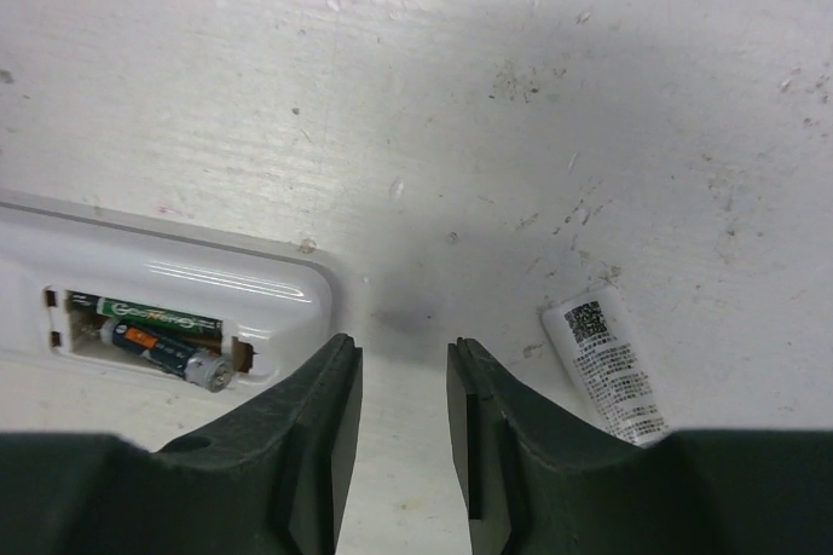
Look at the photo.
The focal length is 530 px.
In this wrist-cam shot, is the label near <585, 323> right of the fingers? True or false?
true

